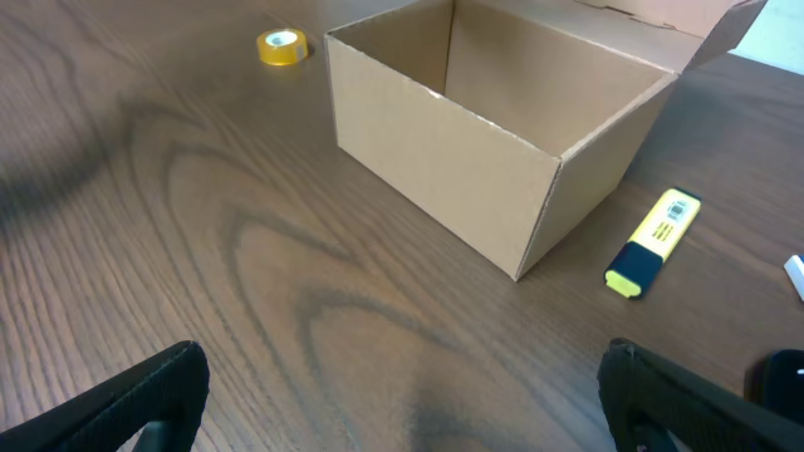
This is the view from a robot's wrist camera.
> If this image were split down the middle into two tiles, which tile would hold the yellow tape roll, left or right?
left
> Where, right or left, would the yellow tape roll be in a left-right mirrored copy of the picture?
right
